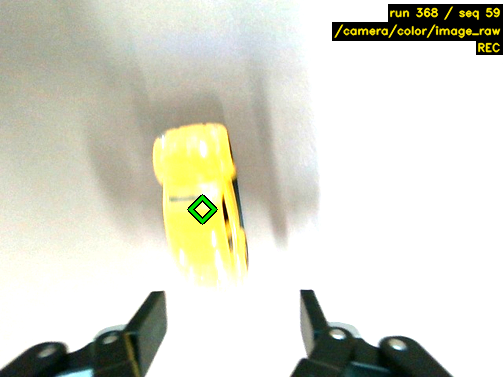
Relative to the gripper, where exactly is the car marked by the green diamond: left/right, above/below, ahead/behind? Left 15 mm, up 51 mm, back 3 mm
